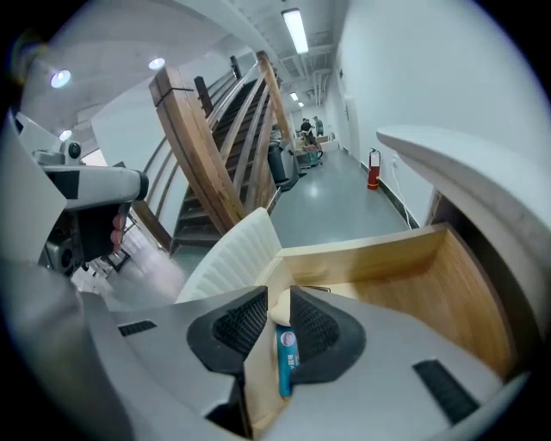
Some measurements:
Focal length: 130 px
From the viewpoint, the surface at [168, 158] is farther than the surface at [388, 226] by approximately 2 ft.
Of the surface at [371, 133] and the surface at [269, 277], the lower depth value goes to the surface at [269, 277].
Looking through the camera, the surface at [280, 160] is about 6 ft away.
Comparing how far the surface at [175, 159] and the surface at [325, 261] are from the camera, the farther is the surface at [175, 159].
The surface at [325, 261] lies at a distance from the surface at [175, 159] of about 8 ft.
